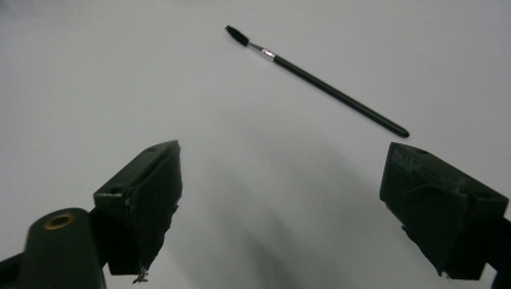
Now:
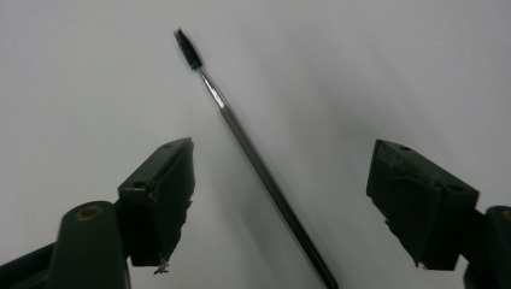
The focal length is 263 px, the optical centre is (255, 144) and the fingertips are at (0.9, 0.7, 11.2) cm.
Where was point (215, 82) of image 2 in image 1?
[262, 46]
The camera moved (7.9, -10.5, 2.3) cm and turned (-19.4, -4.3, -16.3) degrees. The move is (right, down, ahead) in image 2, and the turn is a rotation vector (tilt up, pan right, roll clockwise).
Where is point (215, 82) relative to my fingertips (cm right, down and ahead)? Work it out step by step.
Same point in image 1: (262, 46)
Lens distortion: small
Corrected for the turn = (262, 46) rotated by (19.4, 4.3, 16.3) degrees = (334, -65)
Shift in y = -65 - 82 = -147 px
Pixels from centre = -65 - 144 = -209 px
Depth = (focal length * move down - pixels from centre * move ahead) / shift = (263 * (-10.5) - (-209) * 2.3) / (-147) = (-2761.5 - (-480.7)) / (-147) = -2280.8 / (-147) = 15.5 cm
Right of the camera = (x - centre x) * depth / focal length = (215 - 255) * 15.5 / 263 = -2.4 cm
Down from the camera = (y - centre y) * depth / focal length = (82 - 144) * 15.5 / 263 = -3.7 cm
Offset = (right, down, depth) - fingertips = (-2.4, -3.7, 15.5) - (0.9, 0.7, 11.2) = (-3.3, -4.4, 4.3) cm
Between the fingers? no
